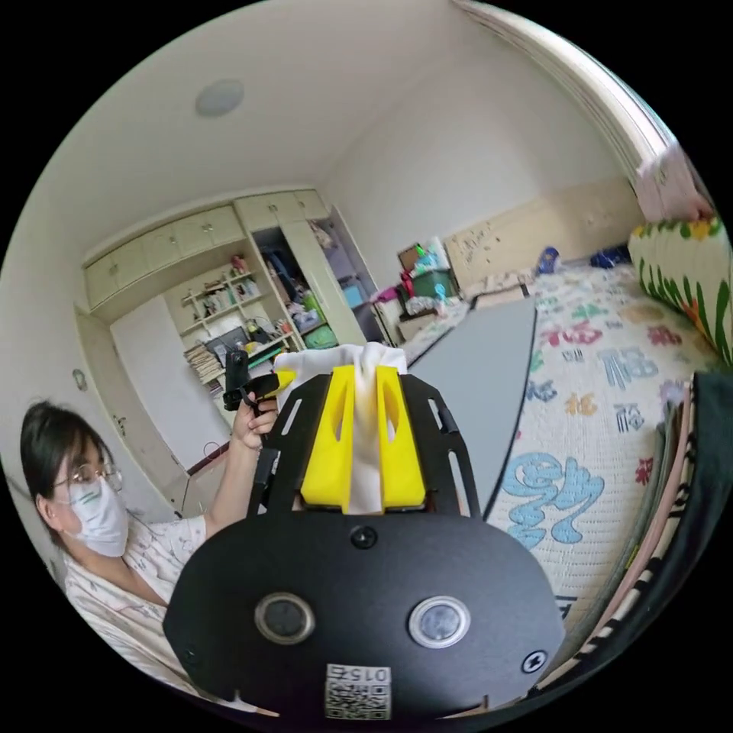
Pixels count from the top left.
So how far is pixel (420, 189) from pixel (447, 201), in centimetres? 47.4 cm
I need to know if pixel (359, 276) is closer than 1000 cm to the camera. yes
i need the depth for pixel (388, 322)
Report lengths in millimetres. 3336 mm
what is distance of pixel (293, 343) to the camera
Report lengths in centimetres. 341.2 cm
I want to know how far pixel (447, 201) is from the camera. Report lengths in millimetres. 2310 mm
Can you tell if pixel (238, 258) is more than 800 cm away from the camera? no
